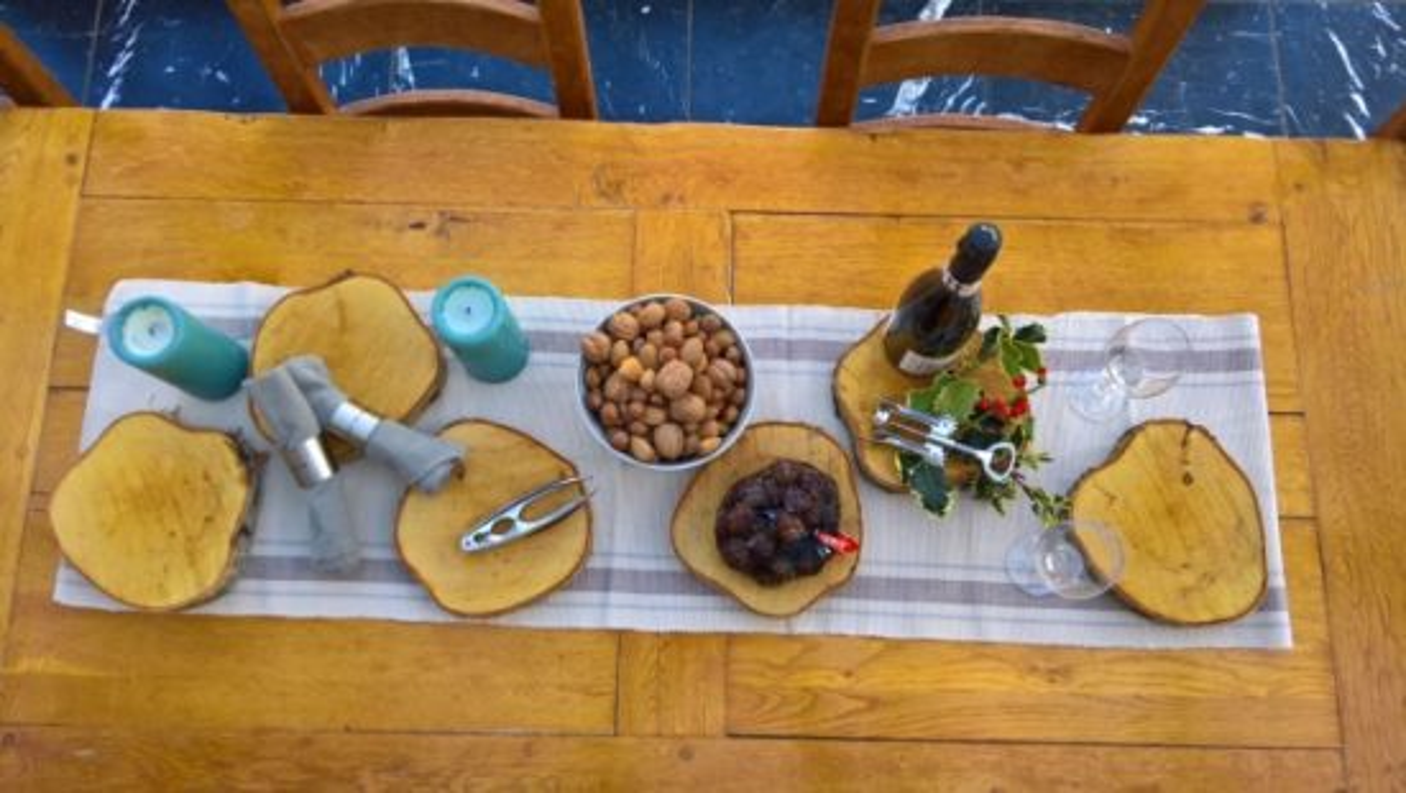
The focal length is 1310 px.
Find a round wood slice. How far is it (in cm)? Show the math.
Location: (154, 512)
Opposite edges: (67, 558), (246, 466)
Size in pixels = √((246 - 67)² + (558 - 466)²) = 201 px
True size ≈ 21.3 cm
Depth = focal length · true size / size in pixels = 1310 · 21.3 / 201 = 138.8 cm
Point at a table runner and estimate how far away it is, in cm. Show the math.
Location: (637, 507)
Opposite edges: (85, 446), (1271, 507)
Size in pixels = √((1271 - 85)² + (507 - 446)²) = 1188 px
True size ≈ 129.6 cm
Depth = focal length · true size / size in pixels = 1310 · 129.6 / 1188 = 142.9 cm
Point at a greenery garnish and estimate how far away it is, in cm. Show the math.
Location: (988, 425)
Opposite edges: (949, 512), (1008, 318)
Size in pixels = √((1008 - 949)² + (512 - 318)²) = 203 px
True size ≈ 21.3 cm
Depth = focal length · true size / size in pixels = 1310 · 21.3 / 203 = 137.5 cm
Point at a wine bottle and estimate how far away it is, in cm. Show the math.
Location: (942, 308)
Opposite edges: (903, 372), (993, 226)
Size in pixels = √((993 - 903)² + (372 - 226)²) = 172 px
True size ≈ 18.0 cm
Depth = focal length · true size / size in pixels = 1310 · 18.0 / 172 = 137.1 cm
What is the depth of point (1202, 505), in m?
1.424
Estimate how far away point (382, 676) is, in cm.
140.1
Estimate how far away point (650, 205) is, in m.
1.543
